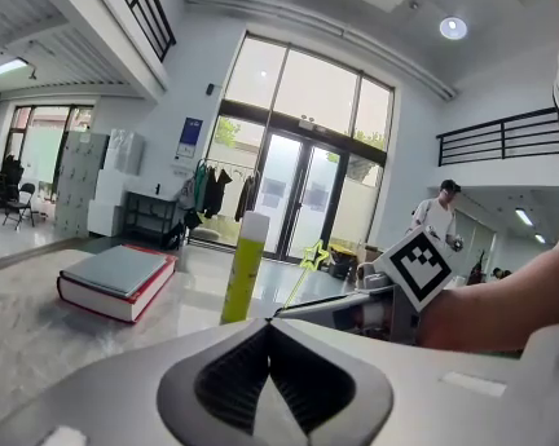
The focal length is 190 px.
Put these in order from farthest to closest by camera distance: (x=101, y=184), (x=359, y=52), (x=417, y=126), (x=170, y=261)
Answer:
(x=417, y=126) > (x=359, y=52) > (x=101, y=184) > (x=170, y=261)

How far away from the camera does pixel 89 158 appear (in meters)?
2.219

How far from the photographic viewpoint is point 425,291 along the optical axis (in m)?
0.161

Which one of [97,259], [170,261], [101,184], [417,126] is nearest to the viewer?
[97,259]

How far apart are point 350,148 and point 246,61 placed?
107.40 inches

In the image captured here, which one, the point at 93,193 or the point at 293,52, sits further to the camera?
the point at 293,52

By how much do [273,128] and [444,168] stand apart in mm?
3734

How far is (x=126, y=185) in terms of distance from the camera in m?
2.461

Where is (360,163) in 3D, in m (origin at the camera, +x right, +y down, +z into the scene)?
(1.698, -1.241, 3.861)

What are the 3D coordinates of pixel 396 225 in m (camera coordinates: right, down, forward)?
(2.451, 0.054, 3.788)

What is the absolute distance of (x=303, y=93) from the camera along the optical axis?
3.496 m

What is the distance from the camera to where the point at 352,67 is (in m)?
3.589

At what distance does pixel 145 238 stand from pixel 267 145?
2.690 metres

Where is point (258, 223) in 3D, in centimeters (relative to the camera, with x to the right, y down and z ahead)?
(-4.0, 0.0, 36.6)

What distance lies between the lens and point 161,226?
289.0cm

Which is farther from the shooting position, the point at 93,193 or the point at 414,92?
the point at 414,92

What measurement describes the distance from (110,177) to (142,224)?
92.1 cm

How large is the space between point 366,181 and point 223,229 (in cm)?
309.0

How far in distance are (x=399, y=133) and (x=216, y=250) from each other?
4.405 meters

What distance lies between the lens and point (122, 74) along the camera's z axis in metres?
1.778

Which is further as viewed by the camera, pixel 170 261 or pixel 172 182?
pixel 172 182

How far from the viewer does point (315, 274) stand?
3542mm

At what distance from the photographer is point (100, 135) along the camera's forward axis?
7.301ft
